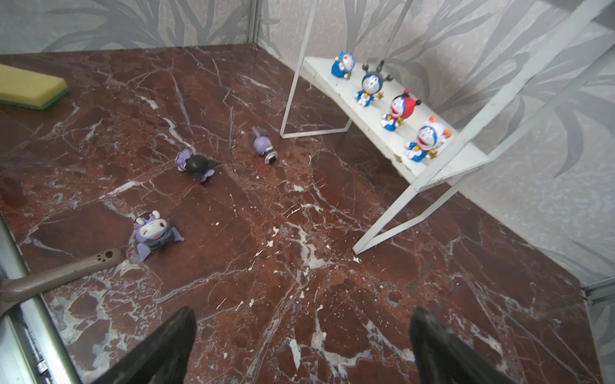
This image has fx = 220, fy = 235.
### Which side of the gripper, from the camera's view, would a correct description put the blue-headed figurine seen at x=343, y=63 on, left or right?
Right.

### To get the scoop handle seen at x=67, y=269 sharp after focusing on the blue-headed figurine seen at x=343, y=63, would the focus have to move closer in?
Yes.

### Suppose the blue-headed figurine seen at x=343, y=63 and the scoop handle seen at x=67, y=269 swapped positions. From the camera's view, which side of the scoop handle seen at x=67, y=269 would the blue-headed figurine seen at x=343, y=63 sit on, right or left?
Left.

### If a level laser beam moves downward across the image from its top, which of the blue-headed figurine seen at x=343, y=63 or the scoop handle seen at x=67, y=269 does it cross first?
The blue-headed figurine.

